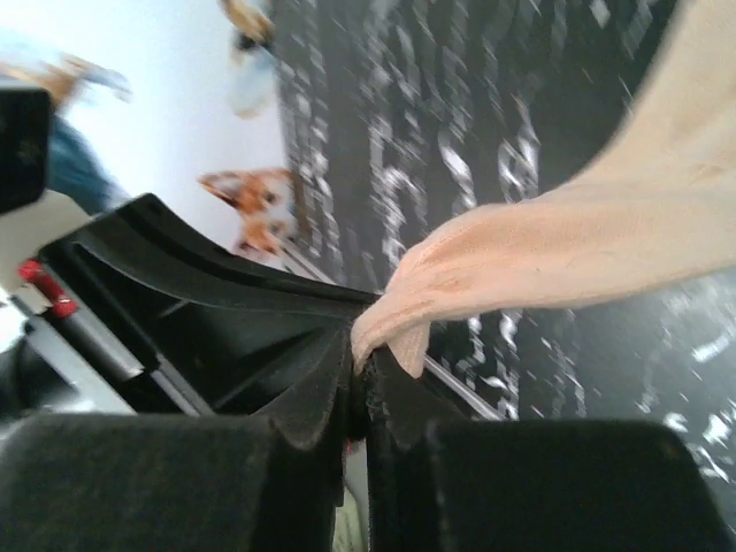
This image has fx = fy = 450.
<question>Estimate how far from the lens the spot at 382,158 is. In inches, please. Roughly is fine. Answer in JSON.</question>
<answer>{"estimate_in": 15}</answer>
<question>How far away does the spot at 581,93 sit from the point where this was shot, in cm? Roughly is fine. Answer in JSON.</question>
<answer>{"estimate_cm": 21}</answer>
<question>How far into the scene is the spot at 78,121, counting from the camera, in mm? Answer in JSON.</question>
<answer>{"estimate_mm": 496}</answer>
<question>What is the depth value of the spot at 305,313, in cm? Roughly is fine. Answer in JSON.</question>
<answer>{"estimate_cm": 17}</answer>
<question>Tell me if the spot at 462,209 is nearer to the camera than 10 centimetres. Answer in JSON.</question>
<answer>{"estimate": false}</answer>
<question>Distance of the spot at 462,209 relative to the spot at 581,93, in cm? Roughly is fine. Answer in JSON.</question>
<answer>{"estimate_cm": 11}</answer>
